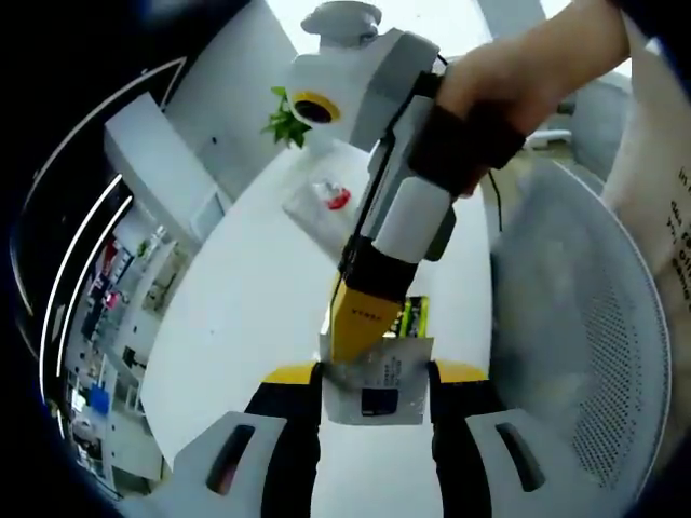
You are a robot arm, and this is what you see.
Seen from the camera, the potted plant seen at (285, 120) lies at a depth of seven hundred sixty-eight millimetres.
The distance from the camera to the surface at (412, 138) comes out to seventy-three millimetres.
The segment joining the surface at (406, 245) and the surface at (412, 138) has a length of forty millimetres.
